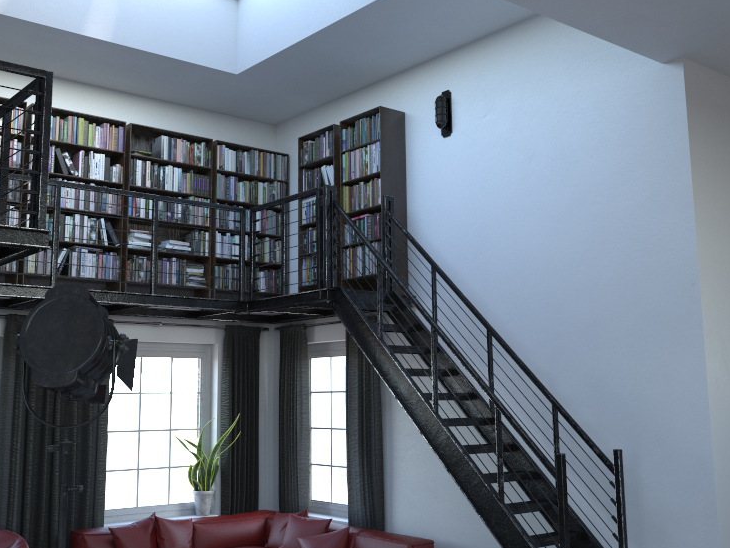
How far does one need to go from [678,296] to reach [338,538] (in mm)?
3359

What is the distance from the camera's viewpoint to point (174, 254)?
8.11 metres

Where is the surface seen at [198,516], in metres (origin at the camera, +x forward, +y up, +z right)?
(8.22, -2.24, -1.54)

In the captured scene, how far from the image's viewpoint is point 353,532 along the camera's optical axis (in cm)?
733

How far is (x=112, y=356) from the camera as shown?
322 centimetres

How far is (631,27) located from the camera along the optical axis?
526 centimetres

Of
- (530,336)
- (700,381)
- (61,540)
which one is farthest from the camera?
(530,336)

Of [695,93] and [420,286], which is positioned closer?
[695,93]

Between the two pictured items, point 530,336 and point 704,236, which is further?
point 530,336

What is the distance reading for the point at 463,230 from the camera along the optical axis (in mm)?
7104

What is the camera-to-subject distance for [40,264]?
23.8 ft

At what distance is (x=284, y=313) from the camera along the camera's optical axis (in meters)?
8.03

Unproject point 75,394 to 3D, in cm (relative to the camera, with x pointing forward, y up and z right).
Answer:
(316, -43, -104)

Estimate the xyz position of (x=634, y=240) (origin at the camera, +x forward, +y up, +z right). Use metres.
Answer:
(5.91, 0.22, 1.78)

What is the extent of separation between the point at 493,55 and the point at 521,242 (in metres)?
1.54

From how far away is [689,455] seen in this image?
217 inches

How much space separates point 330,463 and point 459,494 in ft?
5.94

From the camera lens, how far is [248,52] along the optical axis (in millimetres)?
7681

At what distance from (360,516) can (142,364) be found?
95.8 inches

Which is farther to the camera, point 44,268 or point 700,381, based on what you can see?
point 44,268

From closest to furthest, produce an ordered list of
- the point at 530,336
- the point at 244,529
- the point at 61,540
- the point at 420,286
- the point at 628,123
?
the point at 61,540
the point at 628,123
the point at 530,336
the point at 420,286
the point at 244,529

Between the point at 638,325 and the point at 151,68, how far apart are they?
4.57 m

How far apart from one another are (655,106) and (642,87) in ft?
0.58
